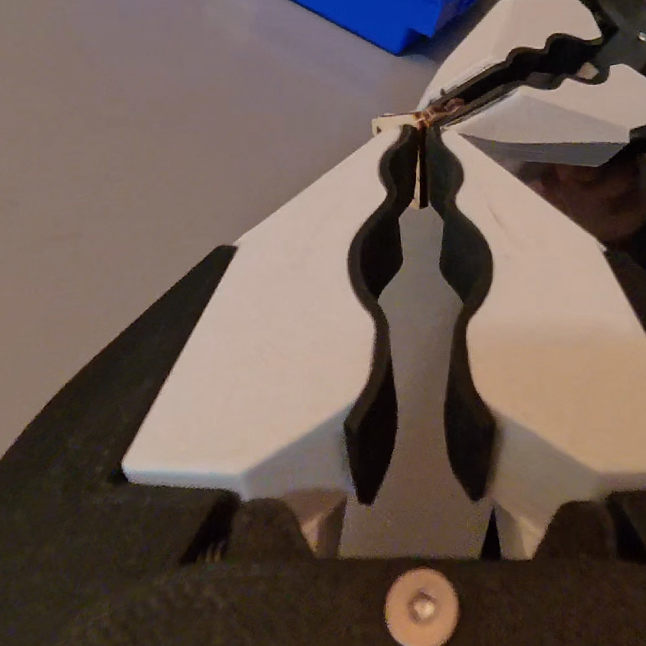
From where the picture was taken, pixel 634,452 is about 0.07m away.
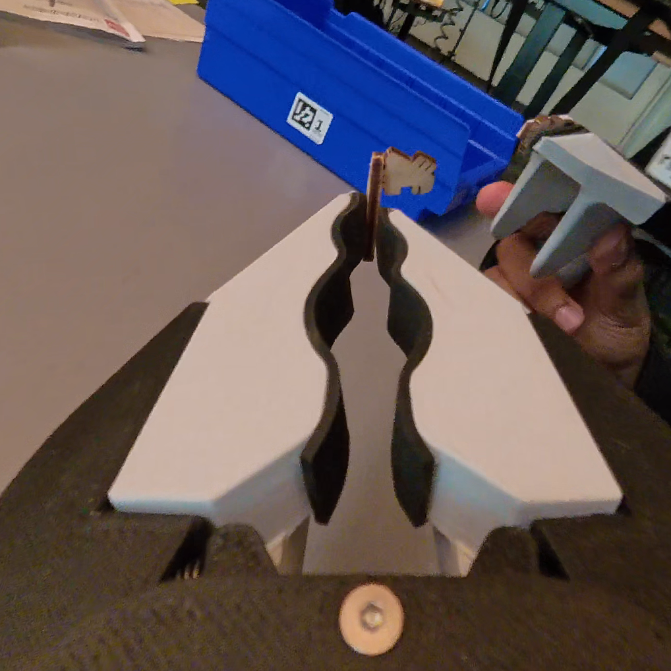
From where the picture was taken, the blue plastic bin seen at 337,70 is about 0.42m away.
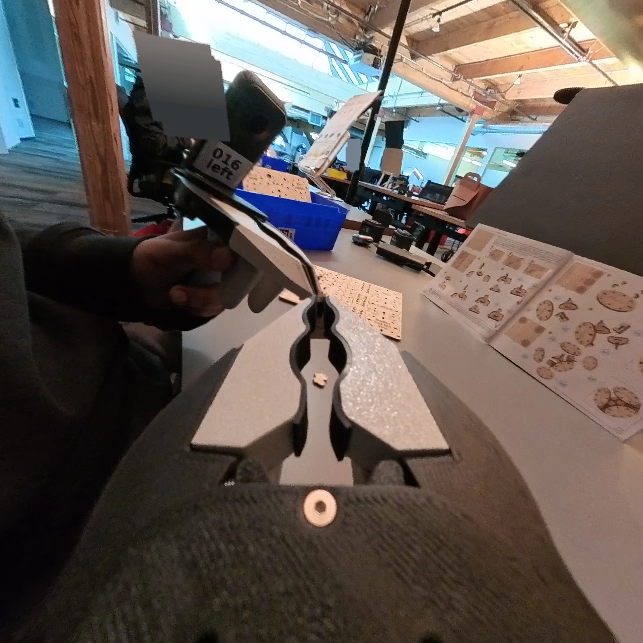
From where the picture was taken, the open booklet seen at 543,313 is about 0.39m away.
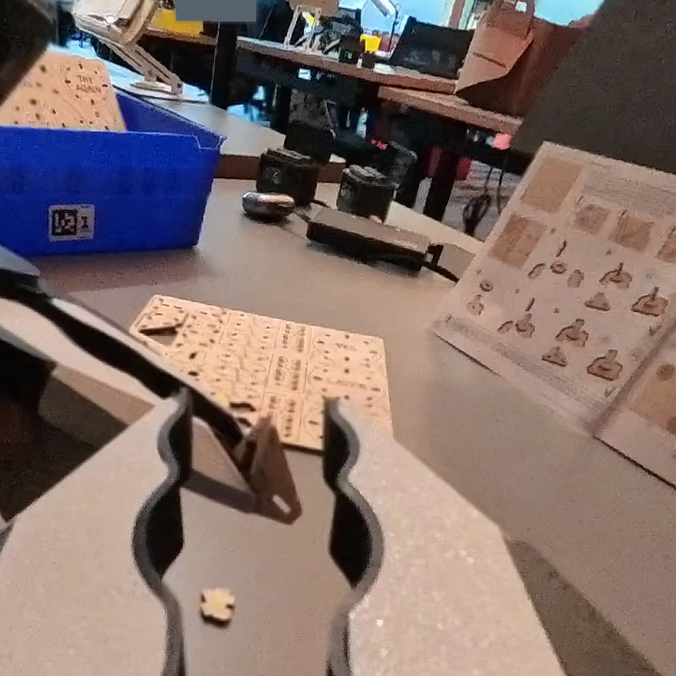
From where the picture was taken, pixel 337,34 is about 3.10m away.
